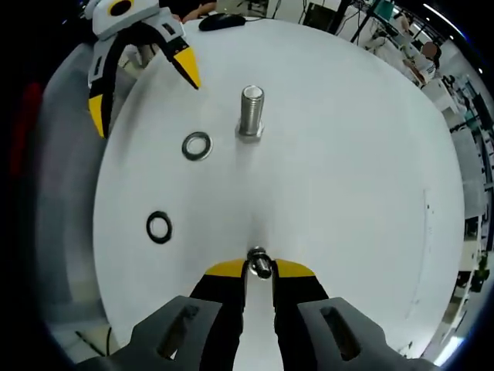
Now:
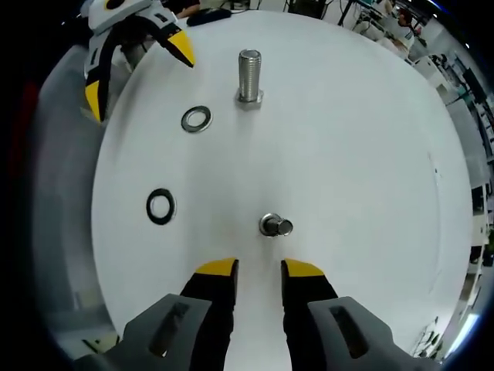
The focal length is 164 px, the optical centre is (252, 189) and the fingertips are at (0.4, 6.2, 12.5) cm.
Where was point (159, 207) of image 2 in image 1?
[158, 228]
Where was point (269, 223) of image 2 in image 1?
[255, 254]
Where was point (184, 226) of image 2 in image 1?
[181, 248]
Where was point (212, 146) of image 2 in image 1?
[210, 175]
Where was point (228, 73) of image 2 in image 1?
[232, 99]
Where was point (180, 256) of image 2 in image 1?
[176, 271]
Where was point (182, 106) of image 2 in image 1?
[184, 128]
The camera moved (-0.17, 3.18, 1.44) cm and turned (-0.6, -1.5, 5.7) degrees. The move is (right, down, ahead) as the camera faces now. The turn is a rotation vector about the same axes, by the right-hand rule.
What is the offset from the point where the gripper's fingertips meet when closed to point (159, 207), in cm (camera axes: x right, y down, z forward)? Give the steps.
Match in image 1: (158, 228)
Lens distortion: too large to triangulate
Depth by eye ≈ 14.1 cm
Right of the camera ≈ -9.1 cm
Down from the camera ≈ 1.8 cm
From the fingertips = (right, down, depth) - fingertips = (-9.1, 1.8, 14.1) - (0.4, 6.2, 12.5) = (-9.5, -4.4, 1.6) cm
Would the fingertips close on that exact spot? no
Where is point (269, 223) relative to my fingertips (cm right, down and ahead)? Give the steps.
Match in image 1: (255, 254)
Lens distortion: too large to triangulate
Depth by eye ≈ 13.2 cm
Right of the camera = (x - centre x) × depth / focal length = (269 - 252) × 13.2 / 164 = 1.4 cm
Down from the camera = (y - centre y) × depth / focal length = (223 - 189) × 13.2 / 164 = 2.7 cm
From the fingertips = (right, down, depth) - fingertips = (1.4, 2.7, 13.2) - (0.4, 6.2, 12.5) = (1.0, -3.5, 0.7) cm
Would the fingertips close on that exact spot? no
